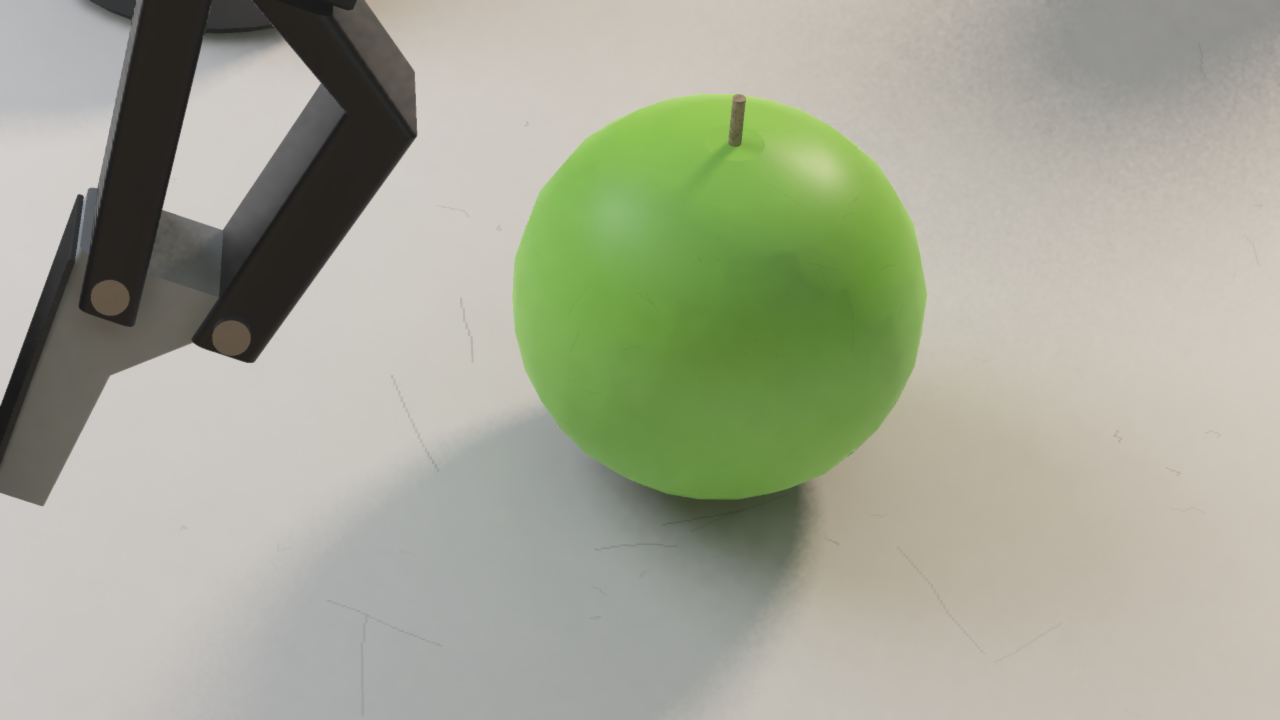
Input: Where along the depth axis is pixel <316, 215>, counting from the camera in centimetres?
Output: approximately 56.5 centimetres
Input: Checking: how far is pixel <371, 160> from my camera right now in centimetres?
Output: approximately 56.3 centimetres
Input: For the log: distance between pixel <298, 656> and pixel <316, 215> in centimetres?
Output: approximately 32.5 centimetres
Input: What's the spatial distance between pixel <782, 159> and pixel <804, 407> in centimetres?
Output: approximately 4.6 centimetres
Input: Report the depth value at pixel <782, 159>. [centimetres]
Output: approximately 89.1 centimetres
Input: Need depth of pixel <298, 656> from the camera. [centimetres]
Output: approximately 88.2 centimetres
